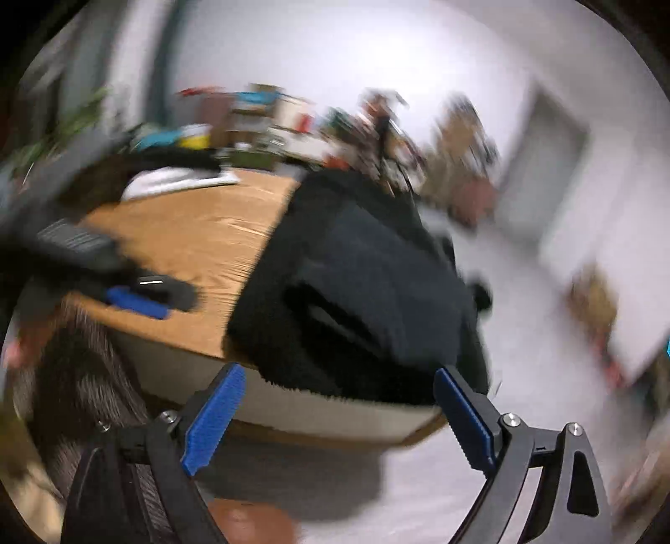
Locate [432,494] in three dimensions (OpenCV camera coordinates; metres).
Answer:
(0.263, 0.541, 0.497)

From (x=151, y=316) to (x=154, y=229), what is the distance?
0.236 meters

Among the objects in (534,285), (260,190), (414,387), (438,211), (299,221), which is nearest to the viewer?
(414,387)

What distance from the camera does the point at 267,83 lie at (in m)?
2.079

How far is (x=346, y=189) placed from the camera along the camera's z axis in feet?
1.814

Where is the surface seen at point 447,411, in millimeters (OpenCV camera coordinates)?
(47, 49, 91)

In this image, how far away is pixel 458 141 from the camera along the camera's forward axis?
7.709 feet

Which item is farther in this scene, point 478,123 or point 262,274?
point 478,123

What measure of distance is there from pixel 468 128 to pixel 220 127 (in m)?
2.800

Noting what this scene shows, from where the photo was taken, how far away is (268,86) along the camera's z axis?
201.9 cm

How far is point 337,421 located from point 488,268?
1.999 meters

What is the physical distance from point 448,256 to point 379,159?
2046 millimetres

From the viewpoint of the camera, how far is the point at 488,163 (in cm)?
232.0

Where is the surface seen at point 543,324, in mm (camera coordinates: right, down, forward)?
(1562, 227, 1452)

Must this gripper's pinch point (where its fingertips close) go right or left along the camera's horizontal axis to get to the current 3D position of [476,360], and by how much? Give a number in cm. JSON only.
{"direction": "right", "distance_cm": 18.5}

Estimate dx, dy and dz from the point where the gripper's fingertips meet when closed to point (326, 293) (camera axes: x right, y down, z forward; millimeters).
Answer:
(-9, -37, 115)

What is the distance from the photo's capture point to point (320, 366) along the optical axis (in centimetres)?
23.7

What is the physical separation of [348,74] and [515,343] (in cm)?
294.9

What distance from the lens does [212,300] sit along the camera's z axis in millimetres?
319

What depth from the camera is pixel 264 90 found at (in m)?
2.041

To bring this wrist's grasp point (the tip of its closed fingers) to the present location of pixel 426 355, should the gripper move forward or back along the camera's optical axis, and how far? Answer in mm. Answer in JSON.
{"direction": "forward", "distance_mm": 106}

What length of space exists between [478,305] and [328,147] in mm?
2451

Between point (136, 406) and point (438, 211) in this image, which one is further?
point (438, 211)

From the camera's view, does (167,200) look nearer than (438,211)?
Yes

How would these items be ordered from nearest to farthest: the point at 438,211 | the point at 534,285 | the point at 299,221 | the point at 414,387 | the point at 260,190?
1. the point at 414,387
2. the point at 299,221
3. the point at 260,190
4. the point at 534,285
5. the point at 438,211

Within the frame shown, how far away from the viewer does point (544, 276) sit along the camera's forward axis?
2338 mm

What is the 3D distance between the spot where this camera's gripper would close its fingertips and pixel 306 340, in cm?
12.2
